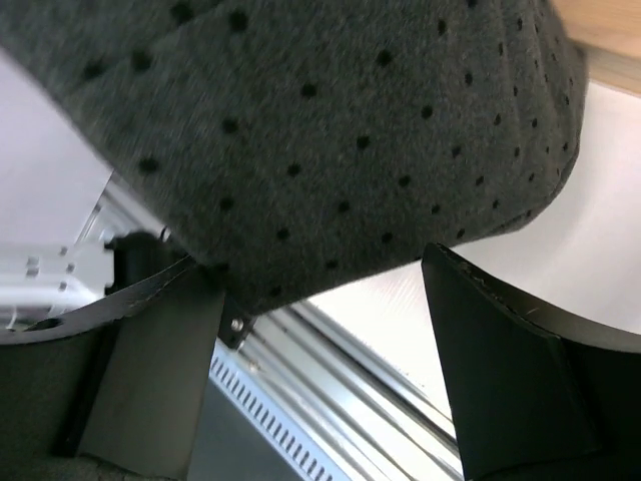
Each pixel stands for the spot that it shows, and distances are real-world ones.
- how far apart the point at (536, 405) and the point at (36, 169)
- About 697 millimetres.
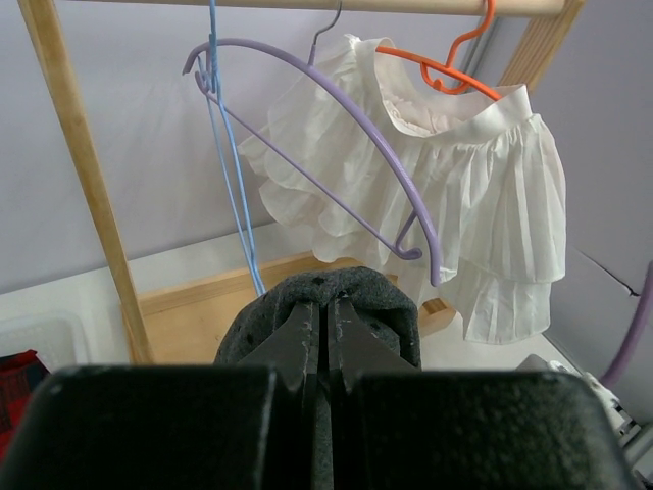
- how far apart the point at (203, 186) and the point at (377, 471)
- About 764 millimetres.
